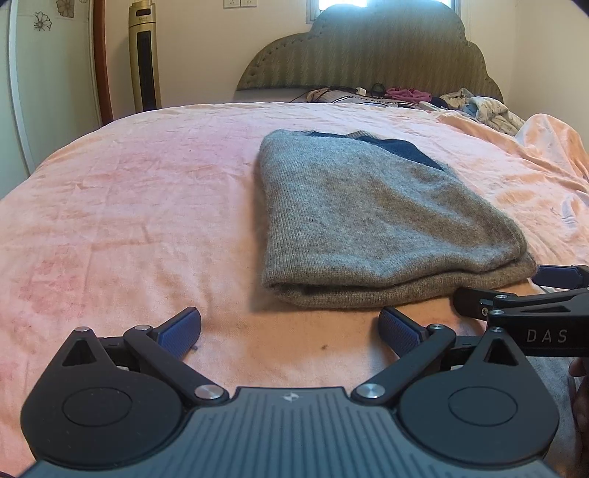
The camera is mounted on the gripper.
Estimate, in the real 3D scene, the distance from the pink bedspread seen at (129, 220) to the tower heater seen at (145, 55). In millimeters, please. No need to be exact. Write numbers in words.
Answer:
One thousand one hundred fifty-six millimetres
Out of the grey knit sweater seen at (368, 220) and the pink bedspread seen at (129, 220), which one is the farther away?
Answer:
The pink bedspread
Does the tower heater seen at (145, 55) or the padded headboard seen at (368, 55) sit farther from the camera?
Answer:
The padded headboard
